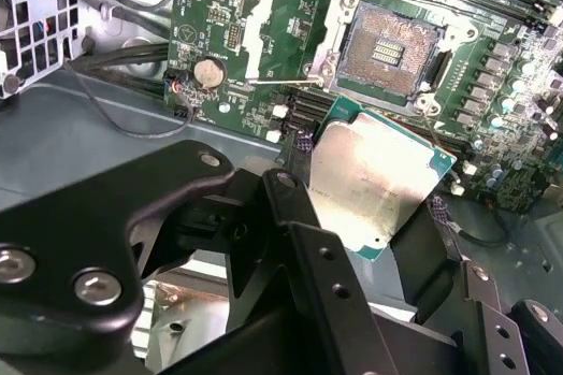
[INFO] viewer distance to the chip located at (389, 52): 0.284m.
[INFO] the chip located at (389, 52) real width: 0.058m.
